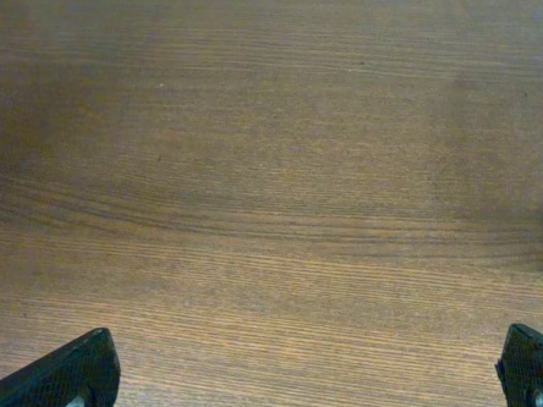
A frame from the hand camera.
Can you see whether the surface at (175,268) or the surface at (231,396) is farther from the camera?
the surface at (175,268)
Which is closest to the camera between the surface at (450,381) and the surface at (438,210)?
the surface at (450,381)
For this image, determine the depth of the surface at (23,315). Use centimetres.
31.5 centimetres
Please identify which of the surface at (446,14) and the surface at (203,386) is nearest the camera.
the surface at (203,386)
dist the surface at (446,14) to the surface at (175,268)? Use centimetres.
35.3 centimetres
